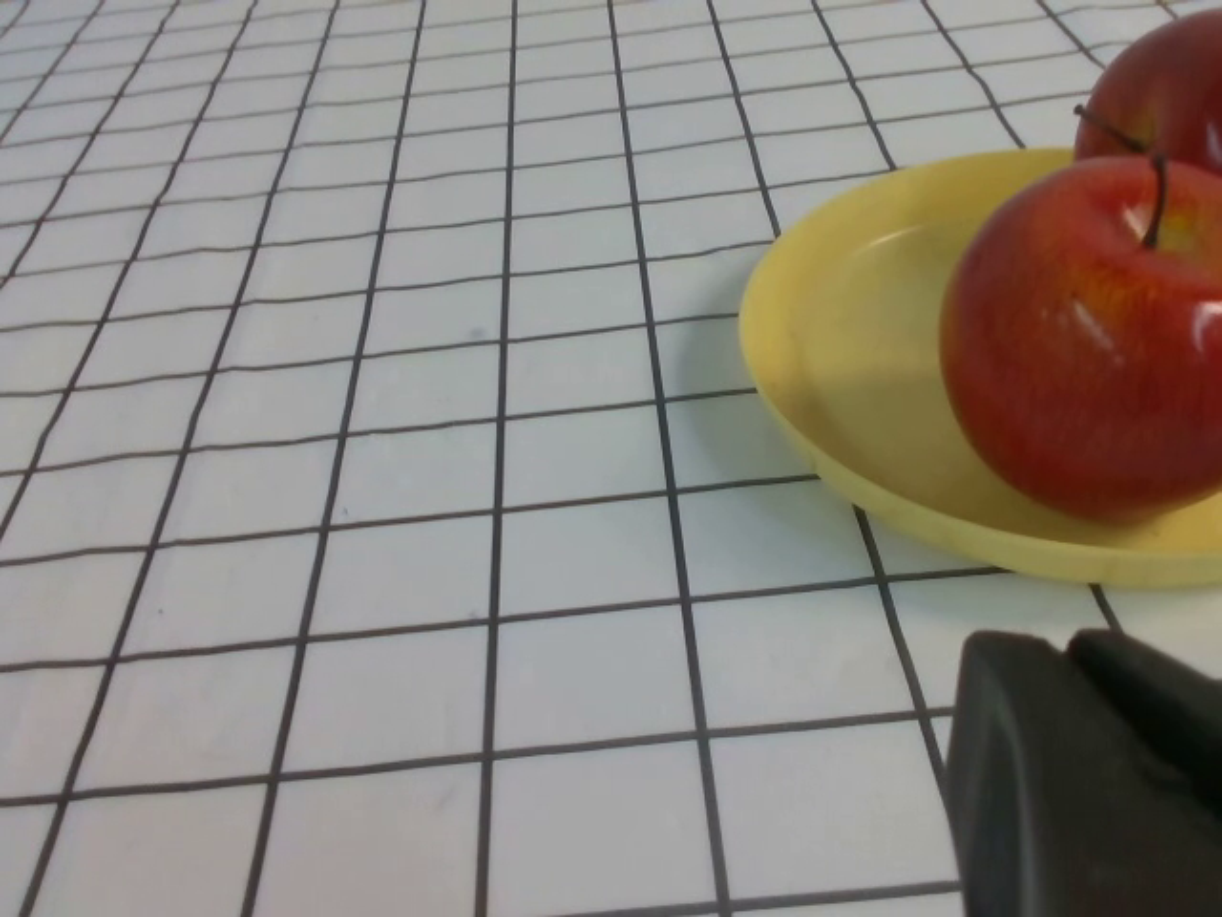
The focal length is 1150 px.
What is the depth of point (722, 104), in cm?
48.0
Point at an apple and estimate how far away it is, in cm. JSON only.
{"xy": [1079, 335], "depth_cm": 24.2}
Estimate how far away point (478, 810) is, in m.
0.25
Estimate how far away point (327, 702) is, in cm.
27.4
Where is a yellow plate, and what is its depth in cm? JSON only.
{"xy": [842, 304], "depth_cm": 36.1}
